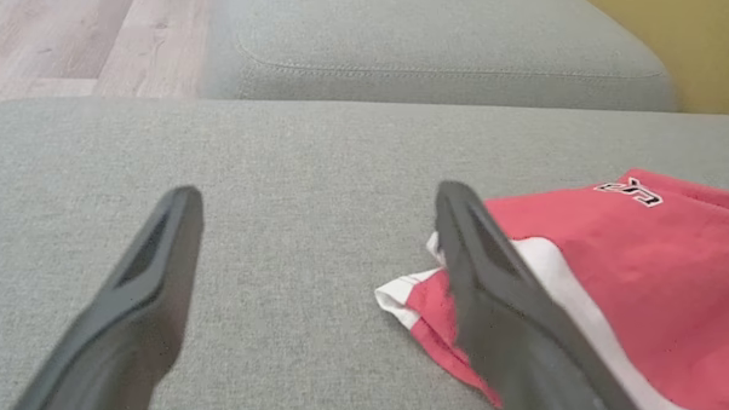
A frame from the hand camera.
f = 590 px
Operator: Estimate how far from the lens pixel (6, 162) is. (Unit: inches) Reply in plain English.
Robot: It's roughly 14 inches from the lens.
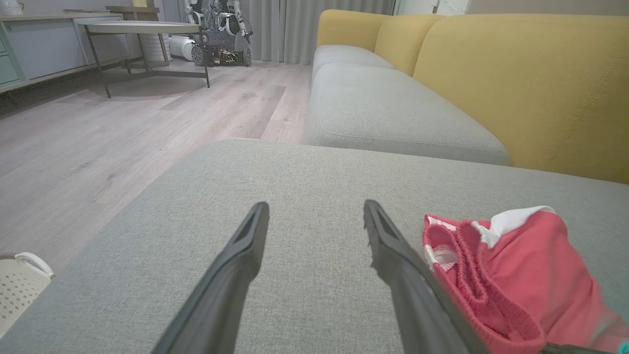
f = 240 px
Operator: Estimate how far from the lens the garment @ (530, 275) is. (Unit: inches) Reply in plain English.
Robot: It's roughly 7 inches from the lens.
